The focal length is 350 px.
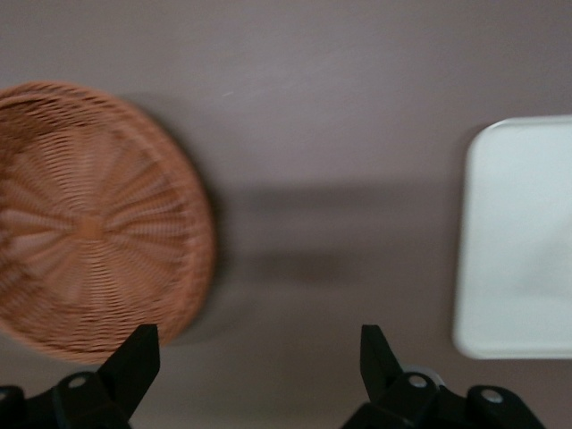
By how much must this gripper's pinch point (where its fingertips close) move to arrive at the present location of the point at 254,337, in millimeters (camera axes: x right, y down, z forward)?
(-29, 91, 256)

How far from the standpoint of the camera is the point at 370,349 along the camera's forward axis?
12.8 centimetres

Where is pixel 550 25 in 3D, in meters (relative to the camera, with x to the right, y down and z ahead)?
(0.242, -0.179, 0.320)

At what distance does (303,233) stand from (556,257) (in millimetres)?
271

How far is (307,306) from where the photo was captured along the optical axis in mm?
405

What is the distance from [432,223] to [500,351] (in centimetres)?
17.4

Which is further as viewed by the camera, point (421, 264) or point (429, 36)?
point (421, 264)

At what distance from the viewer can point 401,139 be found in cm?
35.3

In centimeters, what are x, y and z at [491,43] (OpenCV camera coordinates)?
(19.2, -16.7, 32.6)

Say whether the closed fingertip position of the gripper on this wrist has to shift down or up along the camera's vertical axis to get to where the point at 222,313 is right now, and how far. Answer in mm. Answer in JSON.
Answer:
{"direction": "down", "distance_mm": 60}

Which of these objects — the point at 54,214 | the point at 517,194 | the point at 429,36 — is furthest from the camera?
the point at 54,214

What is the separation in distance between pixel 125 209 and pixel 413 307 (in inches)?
13.38

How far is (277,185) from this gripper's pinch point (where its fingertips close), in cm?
22.6

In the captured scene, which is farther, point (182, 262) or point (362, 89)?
point (182, 262)

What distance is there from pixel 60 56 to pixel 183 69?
0.13 m

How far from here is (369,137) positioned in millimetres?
354

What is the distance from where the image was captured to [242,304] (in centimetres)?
40.9

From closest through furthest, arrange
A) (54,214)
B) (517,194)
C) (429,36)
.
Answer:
1. (429,36)
2. (517,194)
3. (54,214)

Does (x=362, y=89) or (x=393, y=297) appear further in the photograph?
(x=393, y=297)

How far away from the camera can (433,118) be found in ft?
1.14

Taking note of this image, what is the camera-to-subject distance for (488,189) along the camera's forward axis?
35.5 centimetres

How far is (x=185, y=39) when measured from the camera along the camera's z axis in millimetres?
342

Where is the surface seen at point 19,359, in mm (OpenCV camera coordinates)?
(-351, 183, 450)

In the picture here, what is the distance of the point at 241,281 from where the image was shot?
1.317 ft

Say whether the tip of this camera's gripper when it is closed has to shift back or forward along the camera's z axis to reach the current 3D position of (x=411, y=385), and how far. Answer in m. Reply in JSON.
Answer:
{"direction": "back", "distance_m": 0.061}

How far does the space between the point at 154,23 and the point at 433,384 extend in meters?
0.38

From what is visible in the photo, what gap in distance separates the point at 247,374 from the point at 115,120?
12.90 inches
